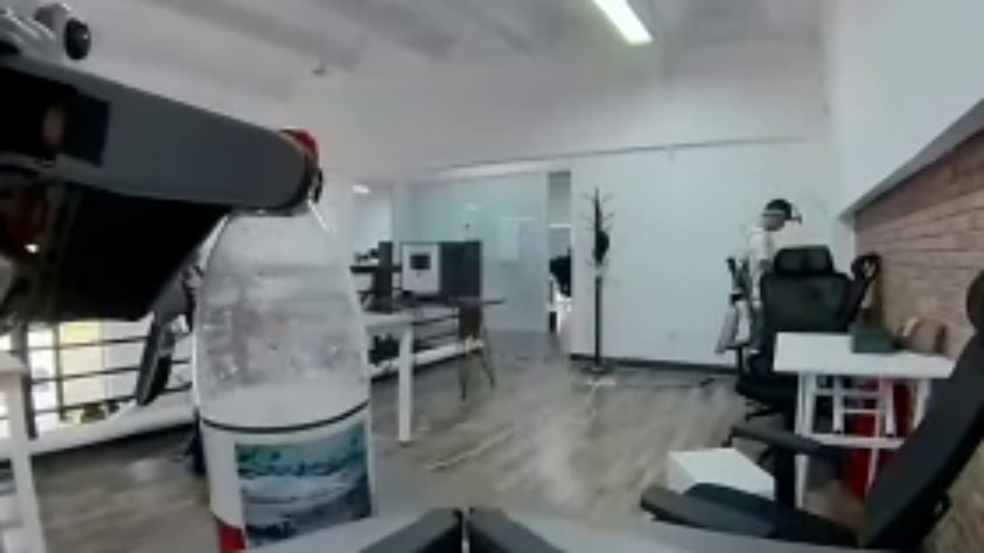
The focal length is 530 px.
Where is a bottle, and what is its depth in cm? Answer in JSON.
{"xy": [285, 397], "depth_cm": 16.6}
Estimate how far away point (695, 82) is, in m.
4.629
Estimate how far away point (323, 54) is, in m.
5.732
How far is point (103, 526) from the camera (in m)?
1.871
